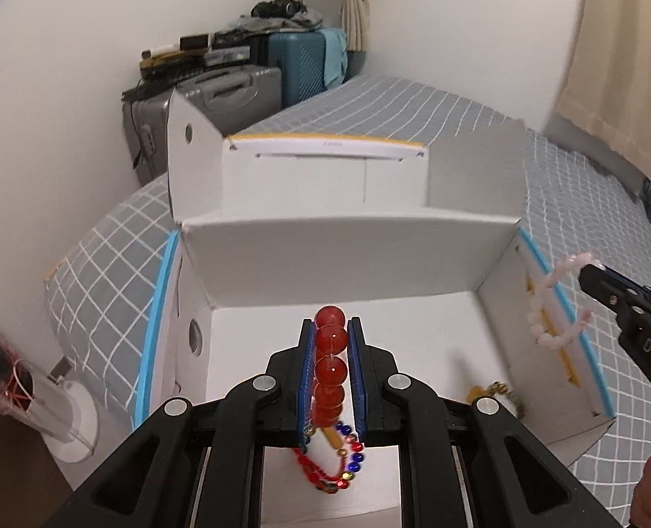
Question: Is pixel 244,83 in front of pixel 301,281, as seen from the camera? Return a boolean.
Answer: False

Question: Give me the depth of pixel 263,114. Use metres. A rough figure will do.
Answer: 0.77 m

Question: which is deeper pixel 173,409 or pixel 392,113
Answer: Pixel 392,113

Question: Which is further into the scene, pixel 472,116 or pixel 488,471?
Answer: Pixel 472,116

